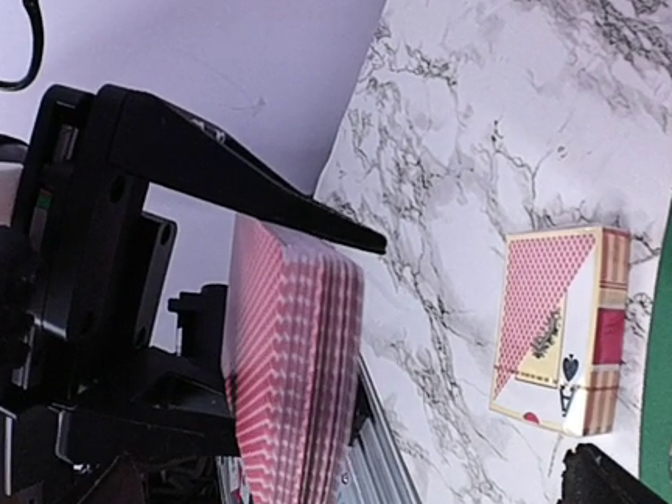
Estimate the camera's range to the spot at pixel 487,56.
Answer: 32.9 cm
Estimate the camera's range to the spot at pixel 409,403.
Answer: 36.8 cm
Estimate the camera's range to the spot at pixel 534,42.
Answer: 28.5 cm
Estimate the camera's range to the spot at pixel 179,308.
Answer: 43.2 cm
